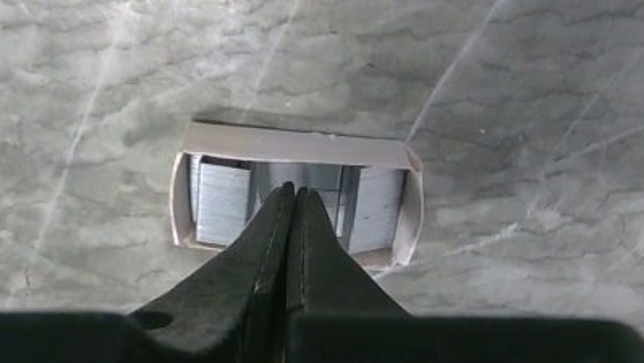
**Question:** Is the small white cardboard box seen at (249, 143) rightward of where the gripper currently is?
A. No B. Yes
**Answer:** A. No

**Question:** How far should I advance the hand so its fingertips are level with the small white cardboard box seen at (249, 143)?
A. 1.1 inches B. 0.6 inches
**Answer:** B. 0.6 inches

